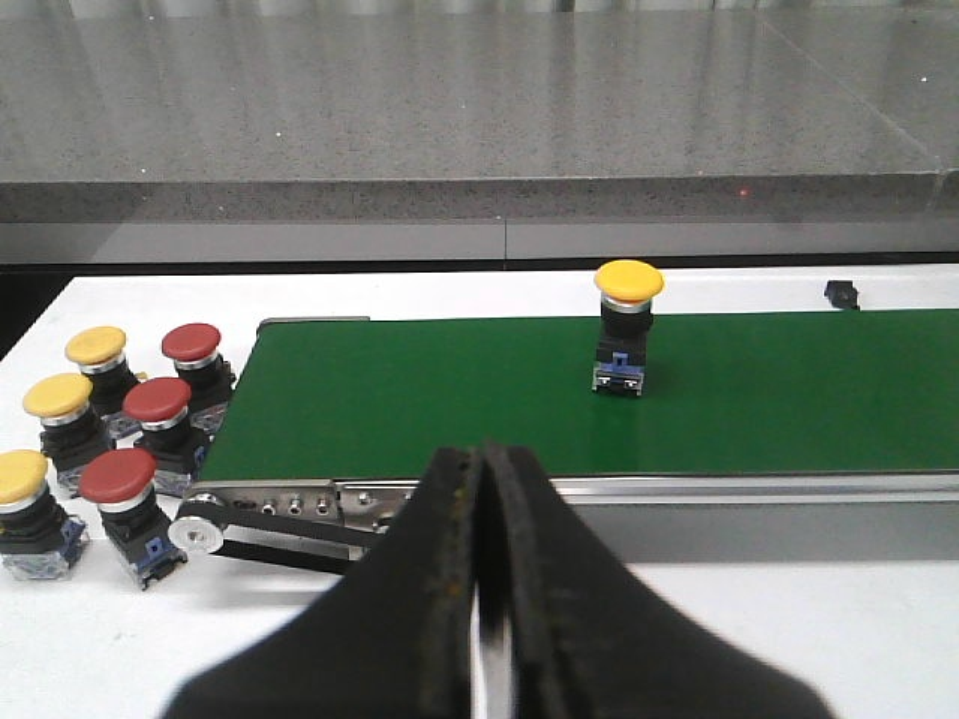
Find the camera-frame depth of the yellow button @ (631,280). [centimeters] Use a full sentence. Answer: The yellow button @ (631,280) lies at roughly 40.7cm from the camera.
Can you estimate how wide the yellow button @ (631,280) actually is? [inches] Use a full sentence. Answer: The real width of the yellow button @ (631,280) is roughly 1.4in.
